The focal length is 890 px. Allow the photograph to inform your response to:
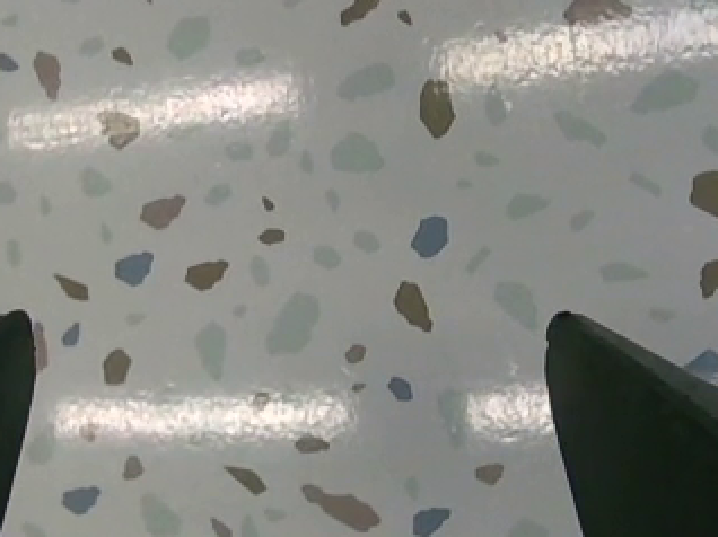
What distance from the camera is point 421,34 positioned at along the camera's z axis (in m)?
0.313

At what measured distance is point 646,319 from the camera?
0.303m

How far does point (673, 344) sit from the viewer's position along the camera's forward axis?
0.990 feet

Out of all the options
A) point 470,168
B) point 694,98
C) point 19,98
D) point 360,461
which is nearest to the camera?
point 694,98

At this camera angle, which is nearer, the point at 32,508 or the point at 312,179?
the point at 312,179

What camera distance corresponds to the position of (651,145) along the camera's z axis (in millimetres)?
296

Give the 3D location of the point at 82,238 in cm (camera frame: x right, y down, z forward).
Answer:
(-11.4, -1.3, 35.8)

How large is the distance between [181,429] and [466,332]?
0.399ft

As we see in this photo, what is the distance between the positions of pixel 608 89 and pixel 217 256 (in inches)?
6.08

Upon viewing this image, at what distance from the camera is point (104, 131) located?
13.80 inches

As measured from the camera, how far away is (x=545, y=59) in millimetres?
302

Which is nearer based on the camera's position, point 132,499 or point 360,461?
point 360,461

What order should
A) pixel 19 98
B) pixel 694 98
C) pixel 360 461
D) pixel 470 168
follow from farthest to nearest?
pixel 19 98 > pixel 360 461 > pixel 470 168 > pixel 694 98

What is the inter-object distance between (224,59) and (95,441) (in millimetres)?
166

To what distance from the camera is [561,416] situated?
14.4 cm

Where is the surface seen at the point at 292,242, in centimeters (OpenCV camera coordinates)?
(-2.5, -1.0, 33.4)

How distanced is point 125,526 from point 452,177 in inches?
7.75

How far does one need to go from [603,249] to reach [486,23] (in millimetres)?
87

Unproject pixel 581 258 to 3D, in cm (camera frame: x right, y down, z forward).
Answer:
(7.5, -0.4, 30.6)

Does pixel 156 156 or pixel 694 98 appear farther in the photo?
pixel 156 156

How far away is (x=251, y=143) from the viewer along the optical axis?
0.334m

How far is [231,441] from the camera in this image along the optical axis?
0.350 metres

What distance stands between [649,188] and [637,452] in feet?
0.663
